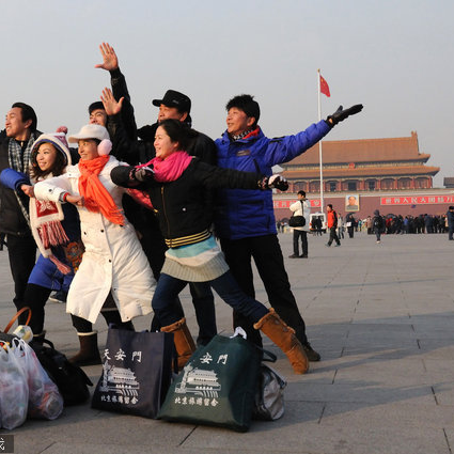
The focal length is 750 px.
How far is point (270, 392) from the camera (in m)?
3.21
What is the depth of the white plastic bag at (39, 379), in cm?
331.2
